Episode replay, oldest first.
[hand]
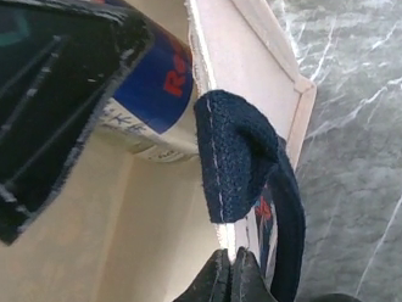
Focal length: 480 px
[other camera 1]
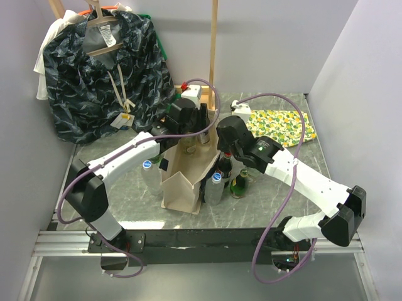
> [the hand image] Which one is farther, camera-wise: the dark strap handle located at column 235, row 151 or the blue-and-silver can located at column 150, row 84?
I think the blue-and-silver can.
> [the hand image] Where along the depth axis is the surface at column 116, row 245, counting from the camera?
It's about 40.5 centimetres away.
